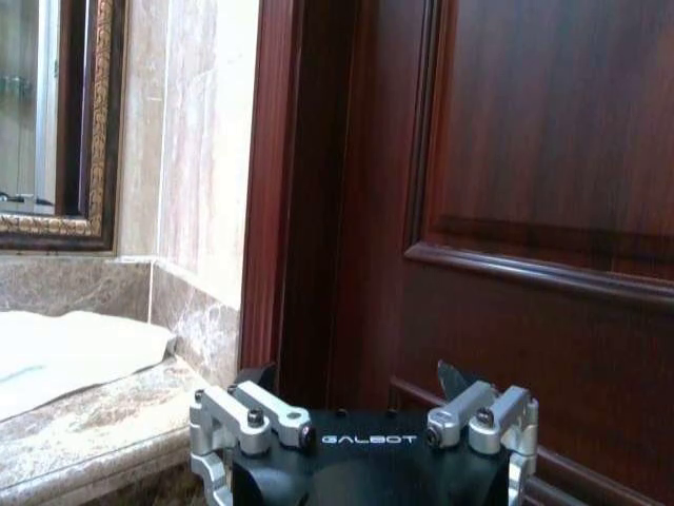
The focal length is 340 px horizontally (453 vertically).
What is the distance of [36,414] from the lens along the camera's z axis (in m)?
0.44

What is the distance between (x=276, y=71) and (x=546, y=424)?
0.44 metres

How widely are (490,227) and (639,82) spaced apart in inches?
5.94

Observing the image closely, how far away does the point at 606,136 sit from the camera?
1.005 feet

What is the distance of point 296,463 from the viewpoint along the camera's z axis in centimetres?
11.9

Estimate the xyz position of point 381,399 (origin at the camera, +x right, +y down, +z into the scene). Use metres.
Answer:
(0.057, 0.144, 0.466)

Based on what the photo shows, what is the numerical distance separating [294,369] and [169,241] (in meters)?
0.40

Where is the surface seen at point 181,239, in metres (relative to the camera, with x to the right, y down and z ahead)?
(-0.315, -0.027, 0.678)

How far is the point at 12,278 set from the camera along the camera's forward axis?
58.1 centimetres

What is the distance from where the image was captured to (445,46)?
411 millimetres

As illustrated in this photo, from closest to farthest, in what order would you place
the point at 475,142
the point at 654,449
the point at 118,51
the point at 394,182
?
the point at 654,449 → the point at 475,142 → the point at 394,182 → the point at 118,51

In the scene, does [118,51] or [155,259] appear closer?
[118,51]

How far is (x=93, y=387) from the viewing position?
20.01 inches

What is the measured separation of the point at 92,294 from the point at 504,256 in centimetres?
72.8

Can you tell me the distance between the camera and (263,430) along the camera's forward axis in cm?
13.2

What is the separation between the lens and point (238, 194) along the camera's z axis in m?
0.54

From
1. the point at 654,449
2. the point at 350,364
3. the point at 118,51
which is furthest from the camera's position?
the point at 118,51

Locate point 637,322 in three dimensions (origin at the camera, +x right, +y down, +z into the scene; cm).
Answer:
(25.3, 4.1, 28.8)

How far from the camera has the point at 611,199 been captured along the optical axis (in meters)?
0.30

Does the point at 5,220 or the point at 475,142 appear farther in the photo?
the point at 5,220

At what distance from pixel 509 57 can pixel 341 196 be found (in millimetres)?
251

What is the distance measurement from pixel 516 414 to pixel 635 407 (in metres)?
0.22

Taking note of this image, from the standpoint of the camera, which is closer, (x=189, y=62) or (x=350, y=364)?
(x=350, y=364)
